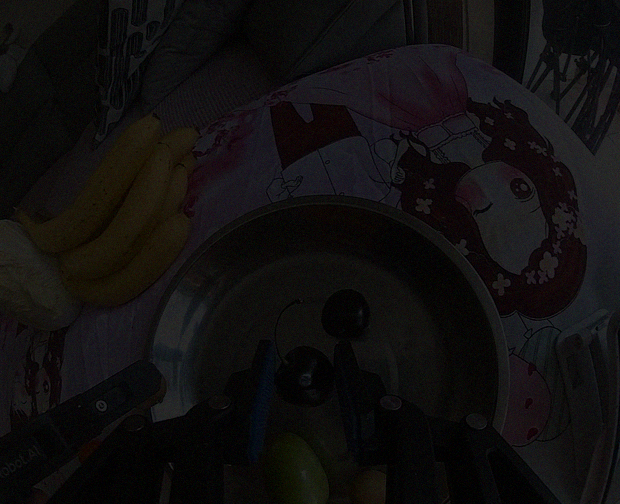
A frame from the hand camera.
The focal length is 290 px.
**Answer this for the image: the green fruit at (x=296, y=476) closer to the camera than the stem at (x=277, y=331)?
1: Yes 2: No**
1

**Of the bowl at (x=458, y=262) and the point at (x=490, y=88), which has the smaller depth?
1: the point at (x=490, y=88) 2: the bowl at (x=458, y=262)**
2

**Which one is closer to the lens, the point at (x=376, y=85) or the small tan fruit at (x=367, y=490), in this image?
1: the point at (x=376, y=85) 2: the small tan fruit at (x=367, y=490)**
2

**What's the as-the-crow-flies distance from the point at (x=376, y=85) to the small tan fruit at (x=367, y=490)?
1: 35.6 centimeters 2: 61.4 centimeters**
1

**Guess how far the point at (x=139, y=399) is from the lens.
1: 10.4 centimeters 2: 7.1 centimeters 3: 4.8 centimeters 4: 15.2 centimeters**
1

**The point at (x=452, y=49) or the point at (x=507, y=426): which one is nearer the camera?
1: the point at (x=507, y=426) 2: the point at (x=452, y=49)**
1

